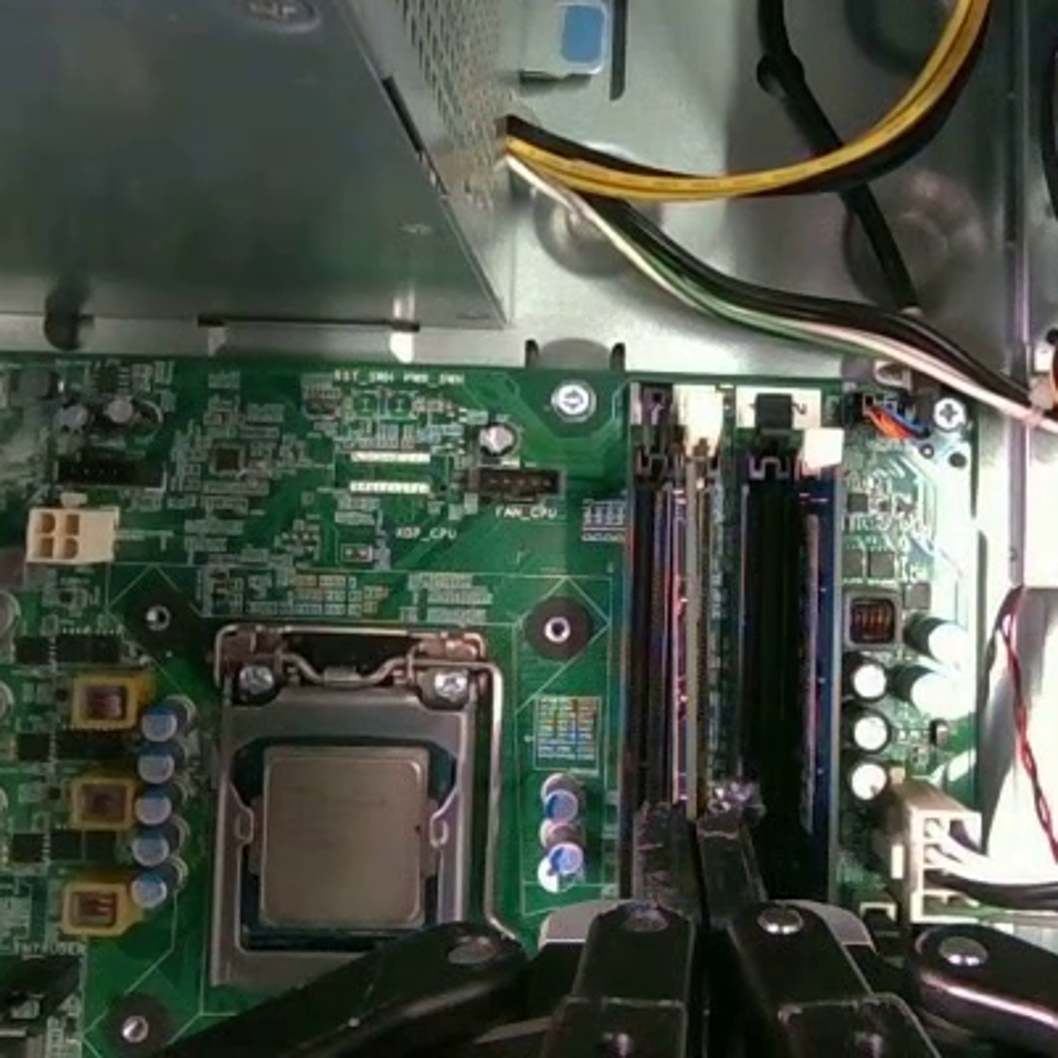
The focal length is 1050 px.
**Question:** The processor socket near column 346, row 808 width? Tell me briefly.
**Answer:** Maybe 3.1 cm.

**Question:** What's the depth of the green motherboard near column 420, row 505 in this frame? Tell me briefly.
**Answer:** Around 19.9 cm.

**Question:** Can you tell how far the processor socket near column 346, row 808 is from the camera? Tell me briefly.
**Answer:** Approximately 18.9 cm.

